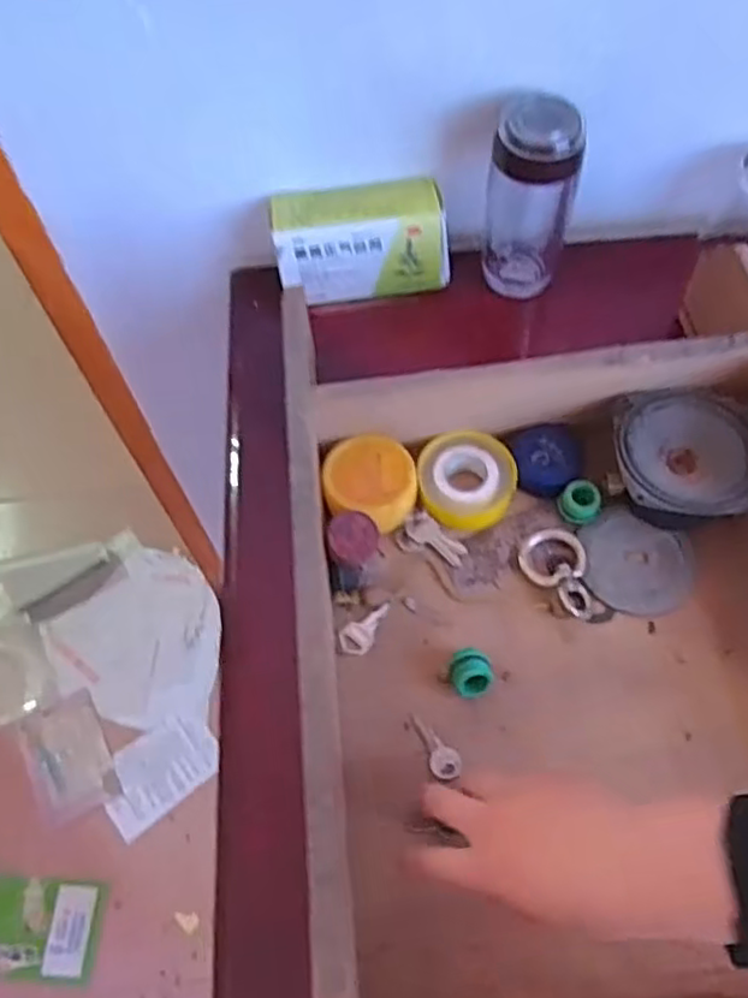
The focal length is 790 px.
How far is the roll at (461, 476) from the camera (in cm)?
59.6
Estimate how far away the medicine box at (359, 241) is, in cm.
71.6
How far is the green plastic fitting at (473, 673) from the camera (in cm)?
53.1
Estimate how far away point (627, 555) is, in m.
0.576
